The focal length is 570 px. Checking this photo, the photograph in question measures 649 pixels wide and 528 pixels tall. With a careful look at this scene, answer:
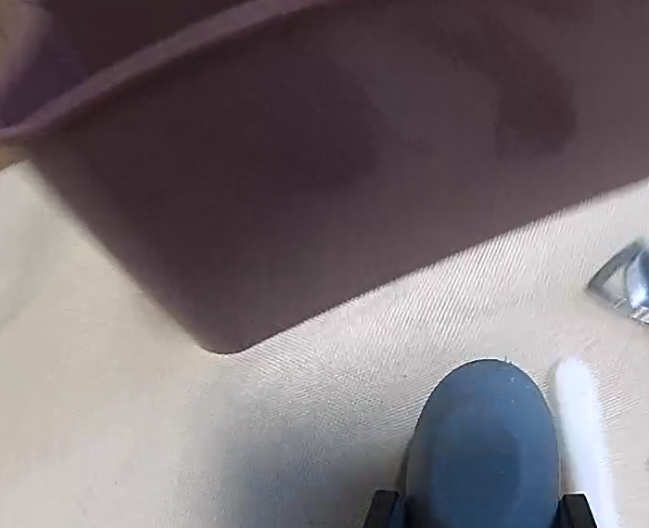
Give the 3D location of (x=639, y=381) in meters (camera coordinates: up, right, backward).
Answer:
(-0.031, 0.085, -0.136)

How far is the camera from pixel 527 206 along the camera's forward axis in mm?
161

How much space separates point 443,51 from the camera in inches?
4.17

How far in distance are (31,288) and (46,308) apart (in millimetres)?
18

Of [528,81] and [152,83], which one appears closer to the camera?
[152,83]

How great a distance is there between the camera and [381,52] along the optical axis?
102 millimetres

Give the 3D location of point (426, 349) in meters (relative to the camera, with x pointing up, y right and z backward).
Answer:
(-0.024, 0.029, -0.158)

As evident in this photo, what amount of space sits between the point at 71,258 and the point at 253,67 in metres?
0.16

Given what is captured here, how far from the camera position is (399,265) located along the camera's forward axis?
16.6 centimetres

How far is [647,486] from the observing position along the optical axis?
4.72 inches

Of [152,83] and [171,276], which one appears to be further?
[171,276]

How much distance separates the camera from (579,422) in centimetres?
13.5

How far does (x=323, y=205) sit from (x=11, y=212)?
0.655 ft

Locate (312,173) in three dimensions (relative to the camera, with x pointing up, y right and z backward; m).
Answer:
(0.020, -0.003, -0.124)

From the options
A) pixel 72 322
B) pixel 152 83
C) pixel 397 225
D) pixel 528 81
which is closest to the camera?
pixel 152 83

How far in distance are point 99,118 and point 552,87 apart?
97mm

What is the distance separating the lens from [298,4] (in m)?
0.09

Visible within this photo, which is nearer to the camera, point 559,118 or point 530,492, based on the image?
point 530,492

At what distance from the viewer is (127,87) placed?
9.1cm

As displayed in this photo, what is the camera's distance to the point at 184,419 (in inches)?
6.57

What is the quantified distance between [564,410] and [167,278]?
0.11m

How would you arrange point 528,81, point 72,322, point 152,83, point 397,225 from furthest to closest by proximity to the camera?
point 72,322 > point 397,225 > point 528,81 > point 152,83

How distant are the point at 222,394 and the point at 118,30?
0.13 meters
